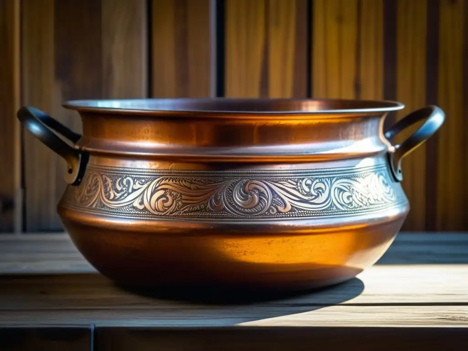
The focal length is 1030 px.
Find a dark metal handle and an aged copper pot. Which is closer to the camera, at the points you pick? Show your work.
Dark metal handle: at (56, 142), depth ≈ 86.2 cm
Aged copper pot: at (234, 187), depth ≈ 78.0 cm
Comparison: 78.0 < 86.2
Answer: aged copper pot
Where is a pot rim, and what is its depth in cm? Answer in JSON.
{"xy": [233, 106], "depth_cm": 103.1}
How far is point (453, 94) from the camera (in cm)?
113.4
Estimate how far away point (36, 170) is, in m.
1.128
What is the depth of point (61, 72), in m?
1.119
